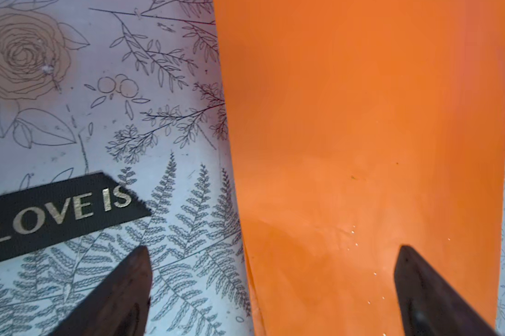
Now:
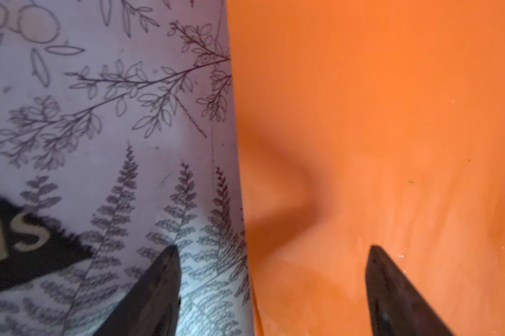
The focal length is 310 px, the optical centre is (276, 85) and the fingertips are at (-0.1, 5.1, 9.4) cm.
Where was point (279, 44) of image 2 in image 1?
[257, 91]
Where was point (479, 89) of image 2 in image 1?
[402, 114]
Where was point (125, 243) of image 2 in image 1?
[169, 209]
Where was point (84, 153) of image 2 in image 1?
[148, 156]
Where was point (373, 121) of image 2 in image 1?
[320, 136]
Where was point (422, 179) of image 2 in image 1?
[361, 176]
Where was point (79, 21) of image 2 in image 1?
[148, 85]
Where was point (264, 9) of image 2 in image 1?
[247, 72]
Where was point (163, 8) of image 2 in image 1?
[190, 75]
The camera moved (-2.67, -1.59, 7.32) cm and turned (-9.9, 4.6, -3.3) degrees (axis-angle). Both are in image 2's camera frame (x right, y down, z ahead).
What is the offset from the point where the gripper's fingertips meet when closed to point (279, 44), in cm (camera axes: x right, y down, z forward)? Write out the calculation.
In image 1: (257, 91)
Lens distortion: small
Without the rotation = (257, 91) rotated by (9.9, -4.6, 3.3) degrees = (233, 35)
Shift in x = 233 - 279 = -46 px
Pixels from centre = 233 - 276 = -43 px
Depth = (focal length * move right - pixels from centre * move ahead) / shift = (310 * (-2.67) - (-43) * 7.32) / (-46) = (-827.7 - (-314.76)) / (-46) = -512.94 / (-46) = 11.2 cm
Right of the camera = (x - centre x) * depth / focal length = (279 - 276) * 11.2 / 310 = 0.1 cm
Down from the camera = (y - centre y) * depth / focal length = (44 - 85) * 11.2 / 310 = -1.5 cm
From the fingertips = (right, down, depth) - fingertips = (0.1, -1.5, 11.2) - (-0.1, 5.1, 9.4) = (0.2, -6.6, 1.8) cm
Between the fingers? no
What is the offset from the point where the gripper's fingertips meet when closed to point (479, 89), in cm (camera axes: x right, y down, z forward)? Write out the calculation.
In image 1: (402, 114)
Lens distortion: small
Without the rotation = (402, 114) rotated by (9.9, -4.6, 3.3) degrees = (373, 67)
Shift in x = 373 - 479 = -106 px
Pixels from centre = 373 - 276 = 97 px
Depth = (focal length * move right - pixels from centre * move ahead) / shift = (310 * (-2.67) - 97 * 7.32) / (-106) = (-827.7 - 710.04) / (-106) = -1537.74 / (-106) = 14.5 cm
Right of the camera = (x - centre x) * depth / focal length = (479 - 276) * 14.5 / 310 = 9.5 cm
Down from the camera = (y - centre y) * depth / focal length = (89 - 85) * 14.5 / 310 = 0.2 cm
From the fingertips = (right, down, depth) - fingertips = (9.5, 0.2, 14.5) - (-0.1, 5.1, 9.4) = (9.6, -4.9, 5.1) cm
Between the fingers? no
